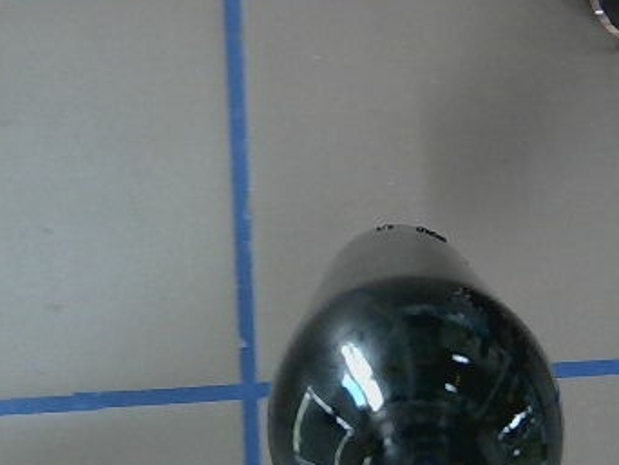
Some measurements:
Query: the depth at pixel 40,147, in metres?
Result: about 0.477 m
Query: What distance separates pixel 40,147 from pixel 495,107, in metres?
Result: about 0.257 m
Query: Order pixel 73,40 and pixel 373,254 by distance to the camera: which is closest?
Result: pixel 373,254
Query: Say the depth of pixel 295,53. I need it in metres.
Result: about 0.467 m
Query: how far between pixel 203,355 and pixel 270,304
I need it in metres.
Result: about 0.050 m
